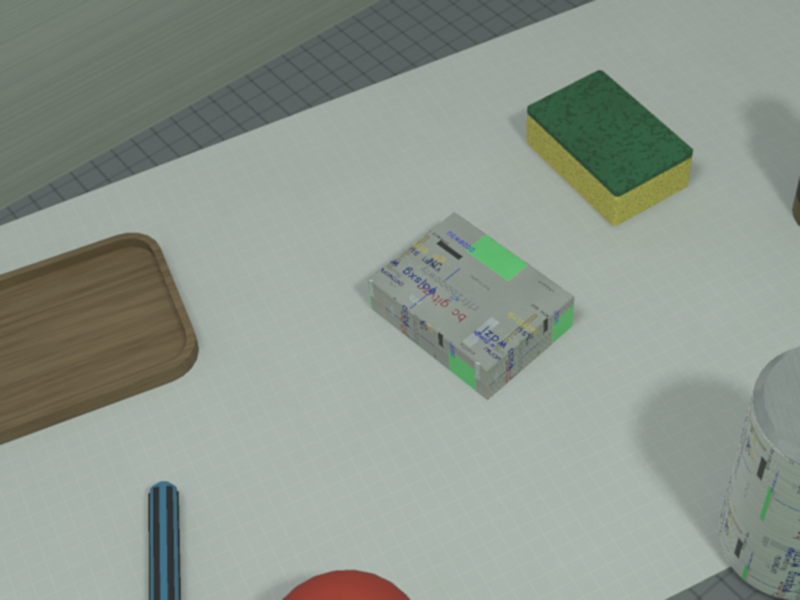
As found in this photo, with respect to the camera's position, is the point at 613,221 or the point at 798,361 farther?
the point at 613,221

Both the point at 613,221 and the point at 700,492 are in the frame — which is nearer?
the point at 700,492

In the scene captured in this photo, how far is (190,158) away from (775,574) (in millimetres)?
439

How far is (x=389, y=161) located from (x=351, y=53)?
0.356 feet

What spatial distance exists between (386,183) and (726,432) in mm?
259

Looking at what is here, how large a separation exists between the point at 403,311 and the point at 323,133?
0.572 ft

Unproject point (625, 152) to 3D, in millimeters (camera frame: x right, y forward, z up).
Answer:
(132, 771, 86)

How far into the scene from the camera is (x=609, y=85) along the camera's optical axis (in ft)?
2.648

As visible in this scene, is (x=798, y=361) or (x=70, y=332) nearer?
(x=798, y=361)

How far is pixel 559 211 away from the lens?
0.788 m

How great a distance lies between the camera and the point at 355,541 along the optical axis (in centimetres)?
66.0

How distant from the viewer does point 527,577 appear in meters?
0.642

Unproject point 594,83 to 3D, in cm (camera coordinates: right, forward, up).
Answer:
(11.9, 80.9, 13.3)

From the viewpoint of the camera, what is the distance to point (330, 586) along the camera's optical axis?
573 mm

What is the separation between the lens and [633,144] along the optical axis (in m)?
0.775

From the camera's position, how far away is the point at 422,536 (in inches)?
25.96

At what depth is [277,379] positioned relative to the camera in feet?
2.378
